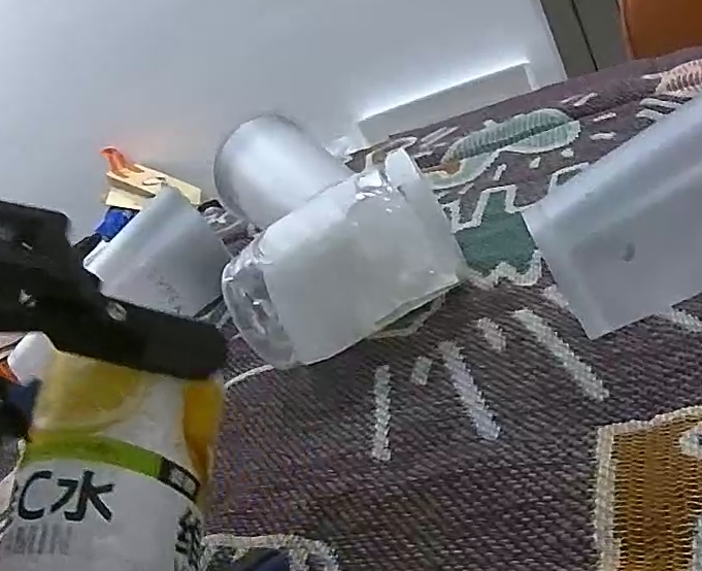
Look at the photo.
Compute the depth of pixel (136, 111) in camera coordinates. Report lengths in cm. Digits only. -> 206.7
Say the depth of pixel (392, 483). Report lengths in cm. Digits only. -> 24.2
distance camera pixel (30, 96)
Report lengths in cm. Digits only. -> 213.0
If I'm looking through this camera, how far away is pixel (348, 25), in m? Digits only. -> 1.797
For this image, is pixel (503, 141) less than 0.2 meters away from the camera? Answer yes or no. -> No.
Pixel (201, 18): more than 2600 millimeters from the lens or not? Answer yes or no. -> No.
